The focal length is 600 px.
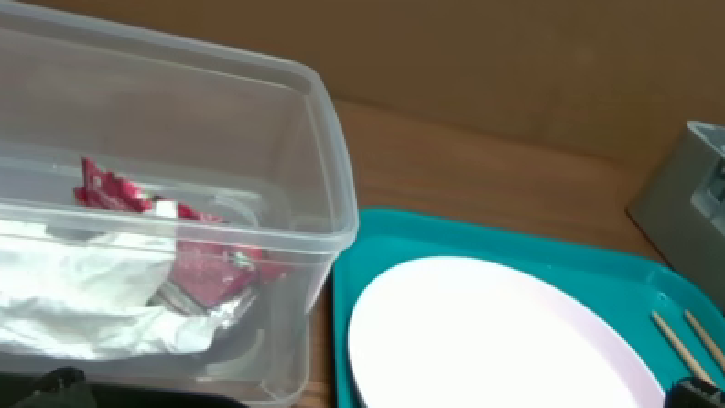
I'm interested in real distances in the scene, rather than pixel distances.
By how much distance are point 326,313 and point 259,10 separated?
1.104 ft

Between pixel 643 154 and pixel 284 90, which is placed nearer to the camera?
pixel 284 90

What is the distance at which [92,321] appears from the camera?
25.9 cm

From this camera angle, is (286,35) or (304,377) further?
(286,35)

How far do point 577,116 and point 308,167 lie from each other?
426mm

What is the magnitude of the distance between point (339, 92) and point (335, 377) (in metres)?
0.37

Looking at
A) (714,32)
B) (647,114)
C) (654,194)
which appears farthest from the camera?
(647,114)

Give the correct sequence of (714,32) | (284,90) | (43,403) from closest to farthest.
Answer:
(43,403) → (284,90) → (714,32)

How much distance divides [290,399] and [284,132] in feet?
0.57

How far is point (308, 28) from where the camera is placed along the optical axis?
1.883ft

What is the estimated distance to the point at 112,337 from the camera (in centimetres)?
26.1

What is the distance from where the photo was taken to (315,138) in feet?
1.04

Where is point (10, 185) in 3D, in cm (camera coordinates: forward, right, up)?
(35.8, -20.9, 1.1)

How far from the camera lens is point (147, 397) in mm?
225

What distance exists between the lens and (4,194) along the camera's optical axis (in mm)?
351

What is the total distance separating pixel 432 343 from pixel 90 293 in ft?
0.60

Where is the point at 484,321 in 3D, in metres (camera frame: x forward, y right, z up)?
(0.370, 0.076, -0.073)

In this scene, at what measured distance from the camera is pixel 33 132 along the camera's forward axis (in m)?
0.37

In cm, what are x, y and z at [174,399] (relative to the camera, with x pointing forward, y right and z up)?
(22.7, -7.0, -7.4)

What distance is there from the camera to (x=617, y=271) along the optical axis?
469 millimetres

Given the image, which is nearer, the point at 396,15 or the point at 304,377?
the point at 304,377

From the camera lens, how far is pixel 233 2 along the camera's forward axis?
1.825 feet

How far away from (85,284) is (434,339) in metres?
0.19
